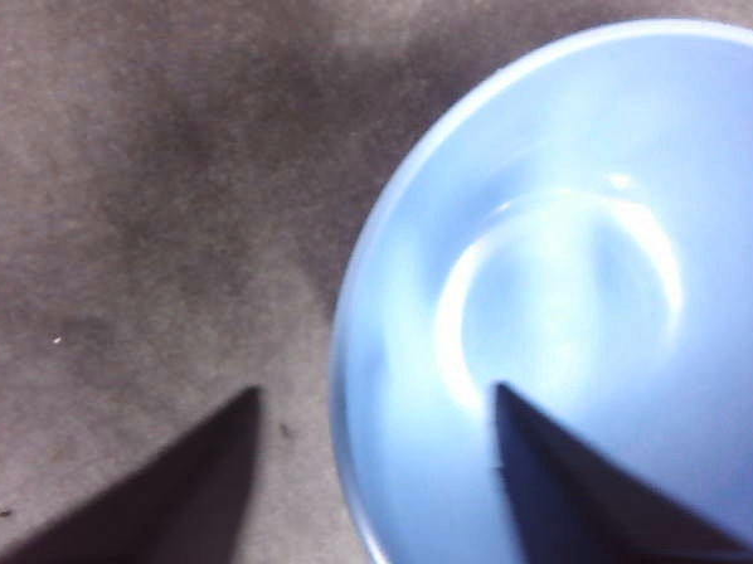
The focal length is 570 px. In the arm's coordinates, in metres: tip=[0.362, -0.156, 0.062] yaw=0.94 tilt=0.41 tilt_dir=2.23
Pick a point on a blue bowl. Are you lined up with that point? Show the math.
Blue bowl: pixel (566, 246)
Going straight down, the gripper lands at: (382, 400)
Offset right in the picture ≈ 0.054 m
Offset up in the picture ≈ 0.035 m
Picture right, in the arm's axes = (cos(yaw), sin(yaw)) = (cos(0.94), sin(0.94)) = (0.590, 0.808)
Picture up, in the arm's axes = (-sin(yaw), cos(yaw)) = (-0.808, 0.590)
Move = offset right × picture right + offset up × picture up = 0.054 × (0.590, 0.808) + 0.035 × (-0.808, 0.590) = (0.004, 0.064) m
Goal = tip + move = (0.362, -0.156) + (0.004, 0.064) = (0.366, -0.092) m
Length of the move = √(0.004² + 0.064²) = 0.064 m
Lined up (within 0.02 m)? 0.064 ≥ 0.02, so no
